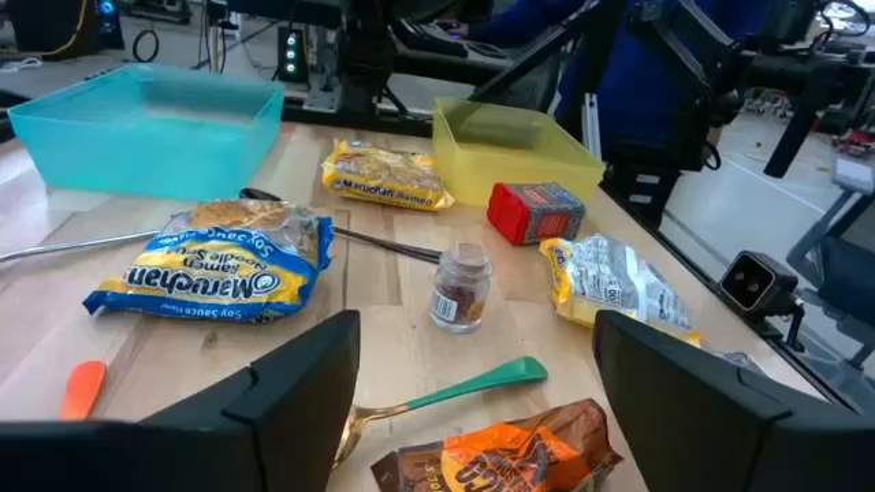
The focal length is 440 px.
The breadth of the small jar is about 3.8 centimeters.
